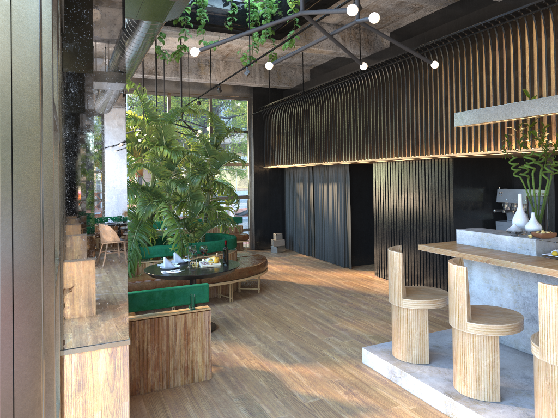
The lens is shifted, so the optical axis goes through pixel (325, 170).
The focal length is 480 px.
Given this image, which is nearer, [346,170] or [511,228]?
[511,228]

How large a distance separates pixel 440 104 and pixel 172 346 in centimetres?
428

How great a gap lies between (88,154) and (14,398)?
2.12 metres

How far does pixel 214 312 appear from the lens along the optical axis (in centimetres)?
648

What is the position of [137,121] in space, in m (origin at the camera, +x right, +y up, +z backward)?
(-2.77, 0.73, -7.15)

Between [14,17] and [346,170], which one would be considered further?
[346,170]

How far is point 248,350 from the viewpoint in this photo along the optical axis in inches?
198

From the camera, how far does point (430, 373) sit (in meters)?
4.02

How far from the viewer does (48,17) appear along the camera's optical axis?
6.56 feet

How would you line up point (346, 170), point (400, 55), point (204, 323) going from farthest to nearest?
point (346, 170)
point (400, 55)
point (204, 323)

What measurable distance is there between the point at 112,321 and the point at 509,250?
3.46 meters

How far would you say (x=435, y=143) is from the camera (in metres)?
6.41

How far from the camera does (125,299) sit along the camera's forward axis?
3.07m

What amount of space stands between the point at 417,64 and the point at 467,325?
4090 mm

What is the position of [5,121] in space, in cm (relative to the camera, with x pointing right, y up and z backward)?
(-66, 10, -100)

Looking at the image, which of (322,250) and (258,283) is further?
(322,250)

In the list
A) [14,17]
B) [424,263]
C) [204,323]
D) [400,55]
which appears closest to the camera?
[14,17]

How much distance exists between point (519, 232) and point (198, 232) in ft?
16.5

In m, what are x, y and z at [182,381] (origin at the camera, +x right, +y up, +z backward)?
(-1.24, -1.84, -4.20)

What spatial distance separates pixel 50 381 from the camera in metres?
1.98

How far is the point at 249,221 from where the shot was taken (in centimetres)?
1203

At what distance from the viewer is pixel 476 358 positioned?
11.6 ft

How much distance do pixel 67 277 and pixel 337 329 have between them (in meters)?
3.44
